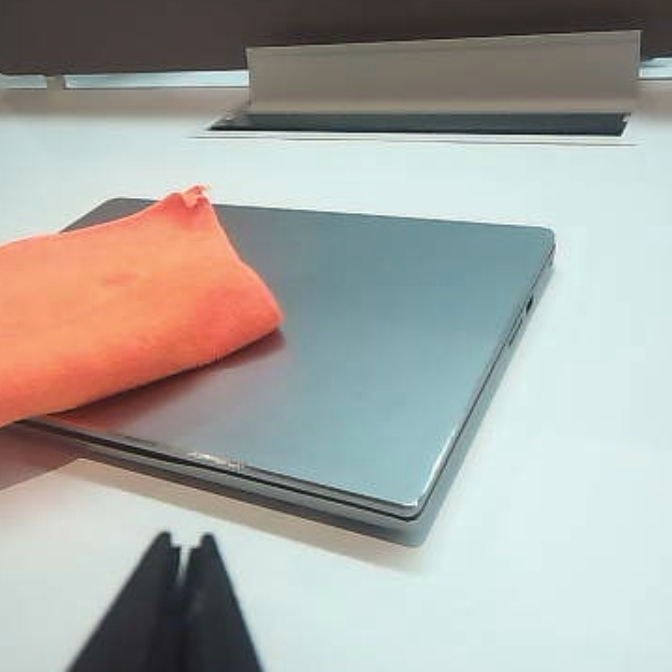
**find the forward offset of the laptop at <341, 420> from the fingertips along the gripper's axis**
20.0 cm

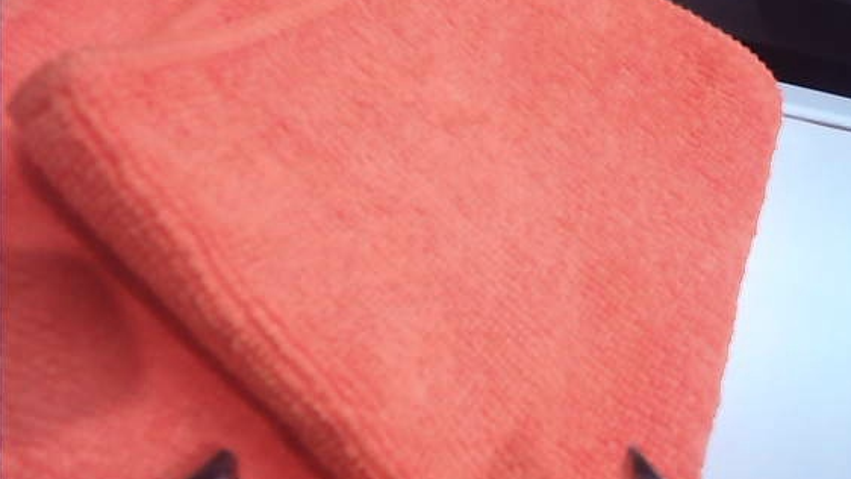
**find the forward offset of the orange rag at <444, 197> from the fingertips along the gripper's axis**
6.4 cm

